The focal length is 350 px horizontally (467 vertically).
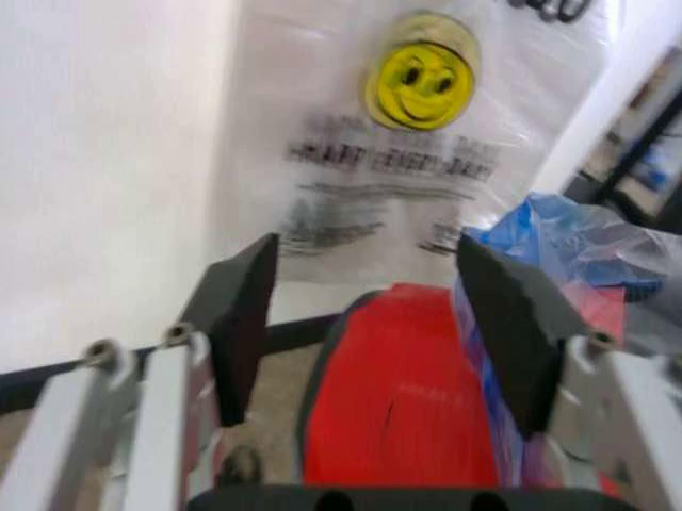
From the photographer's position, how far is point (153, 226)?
1.056 feet

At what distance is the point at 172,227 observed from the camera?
33.0 cm

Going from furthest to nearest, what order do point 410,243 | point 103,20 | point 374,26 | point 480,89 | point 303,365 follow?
point 303,365 → point 410,243 → point 480,89 → point 374,26 → point 103,20

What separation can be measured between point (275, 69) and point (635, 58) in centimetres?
56.3

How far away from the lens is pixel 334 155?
0.311 m

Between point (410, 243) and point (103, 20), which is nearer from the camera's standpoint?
point (103, 20)

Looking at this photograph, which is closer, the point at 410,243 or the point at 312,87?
the point at 312,87

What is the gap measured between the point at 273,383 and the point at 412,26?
0.402 m

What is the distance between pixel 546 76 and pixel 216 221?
0.325 meters

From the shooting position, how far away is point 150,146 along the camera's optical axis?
278 millimetres

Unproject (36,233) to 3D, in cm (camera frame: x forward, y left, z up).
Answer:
(27.9, 24.4, 1.4)

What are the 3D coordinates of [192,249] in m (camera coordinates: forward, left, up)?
(0.357, 0.151, 0.006)

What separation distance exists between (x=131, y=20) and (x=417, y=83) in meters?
0.221

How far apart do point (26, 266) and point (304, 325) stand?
0.332 meters

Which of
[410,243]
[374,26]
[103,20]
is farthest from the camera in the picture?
[410,243]

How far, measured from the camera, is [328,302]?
1.747 feet

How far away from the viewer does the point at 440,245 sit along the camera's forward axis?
412 mm

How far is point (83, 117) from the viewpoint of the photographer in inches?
9.66

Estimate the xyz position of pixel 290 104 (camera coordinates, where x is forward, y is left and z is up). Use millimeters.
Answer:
(272, 37, 90)

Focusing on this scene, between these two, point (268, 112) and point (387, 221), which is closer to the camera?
point (268, 112)

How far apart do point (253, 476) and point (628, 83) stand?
2.345 feet

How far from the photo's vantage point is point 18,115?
229 millimetres

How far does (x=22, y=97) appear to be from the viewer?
0.737ft
